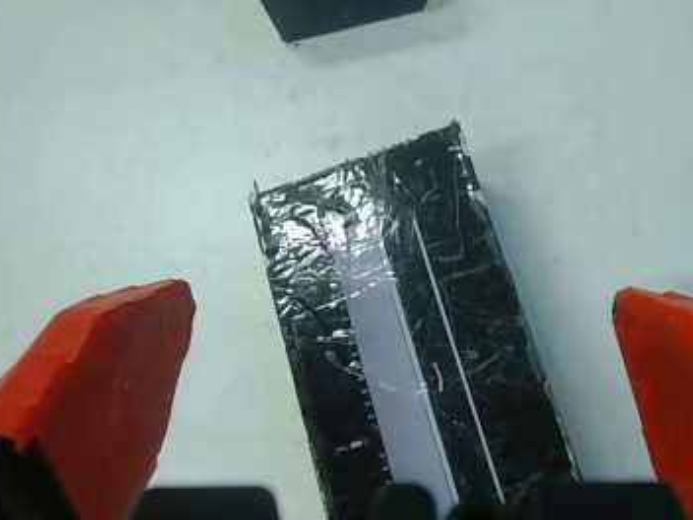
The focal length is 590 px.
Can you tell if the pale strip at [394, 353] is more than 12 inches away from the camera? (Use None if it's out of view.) No
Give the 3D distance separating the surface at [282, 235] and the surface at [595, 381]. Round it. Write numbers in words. Three inches
